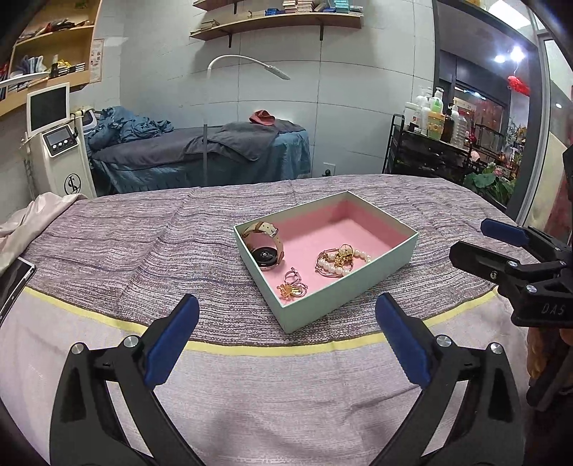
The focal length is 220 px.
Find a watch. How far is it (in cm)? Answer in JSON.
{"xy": [267, 257], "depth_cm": 28.9}
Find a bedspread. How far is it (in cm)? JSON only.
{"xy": [251, 394], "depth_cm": 14.7}
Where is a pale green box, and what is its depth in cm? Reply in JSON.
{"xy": [303, 311], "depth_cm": 19.6}
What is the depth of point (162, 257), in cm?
28.7
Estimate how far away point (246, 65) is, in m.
1.238
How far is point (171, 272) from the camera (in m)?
0.264
